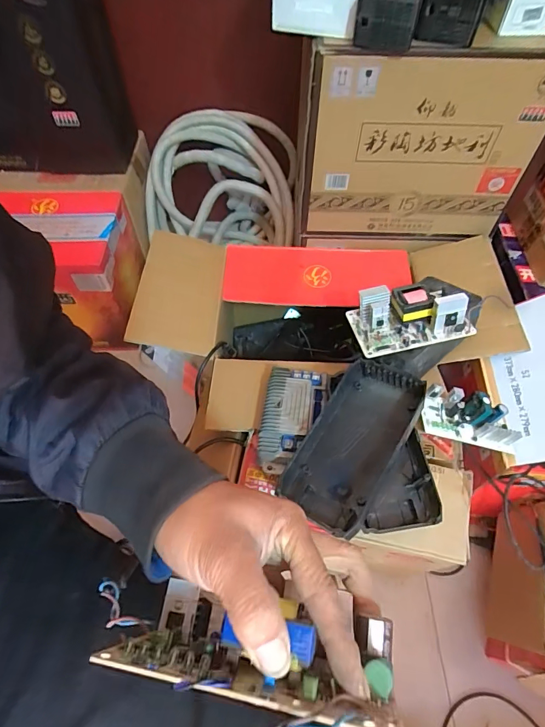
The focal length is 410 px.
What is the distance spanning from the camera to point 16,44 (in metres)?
0.744

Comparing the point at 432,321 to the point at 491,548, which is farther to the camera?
the point at 491,548

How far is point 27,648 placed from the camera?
1.004 ft

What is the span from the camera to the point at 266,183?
41.35 inches

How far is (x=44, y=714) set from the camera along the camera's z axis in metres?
0.288

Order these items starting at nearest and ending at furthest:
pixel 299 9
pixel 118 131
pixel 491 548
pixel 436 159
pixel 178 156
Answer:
pixel 299 9, pixel 436 159, pixel 491 548, pixel 118 131, pixel 178 156

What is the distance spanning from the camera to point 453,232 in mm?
805

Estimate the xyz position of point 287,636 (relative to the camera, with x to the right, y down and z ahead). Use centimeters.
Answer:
(0.8, 13.7, 20.3)

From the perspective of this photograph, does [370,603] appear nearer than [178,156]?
Yes

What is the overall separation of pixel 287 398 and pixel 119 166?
71.6cm

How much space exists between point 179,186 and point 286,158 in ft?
0.953

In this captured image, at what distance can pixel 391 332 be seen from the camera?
612mm

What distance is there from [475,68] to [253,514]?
2.219 ft

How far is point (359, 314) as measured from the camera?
0.643 m

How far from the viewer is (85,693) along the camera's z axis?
0.951 ft

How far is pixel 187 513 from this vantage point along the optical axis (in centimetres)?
23.0

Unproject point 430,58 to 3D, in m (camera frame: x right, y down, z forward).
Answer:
(0.219, -0.422, 0.560)

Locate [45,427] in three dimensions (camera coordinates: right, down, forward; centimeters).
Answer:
(-15.1, 4.3, 27.0)

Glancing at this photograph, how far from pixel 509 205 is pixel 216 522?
0.834m

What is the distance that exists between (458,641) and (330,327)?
2.065ft

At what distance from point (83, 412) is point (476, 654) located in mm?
790

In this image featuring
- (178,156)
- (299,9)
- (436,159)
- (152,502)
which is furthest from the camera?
(178,156)

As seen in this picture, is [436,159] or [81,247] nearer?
[436,159]
